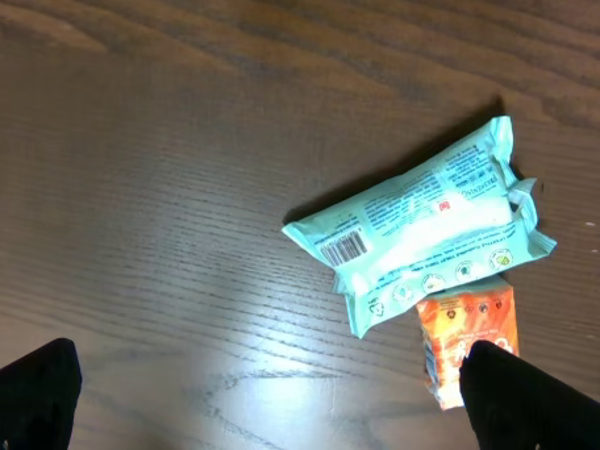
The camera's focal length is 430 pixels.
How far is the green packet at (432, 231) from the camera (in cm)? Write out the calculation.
True span ≈ 12.2 cm
Opposite edges: (335, 282), (534, 179)
Span in pixels = √((534 − 335)² + (282 − 179)²) = 224 px
Distance = focal length × true span ÷ span in pixels = 430 × 12.2 ÷ 224 = 23.4 cm
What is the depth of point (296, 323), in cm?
27.6
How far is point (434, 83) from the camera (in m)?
0.23
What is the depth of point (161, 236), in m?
0.26
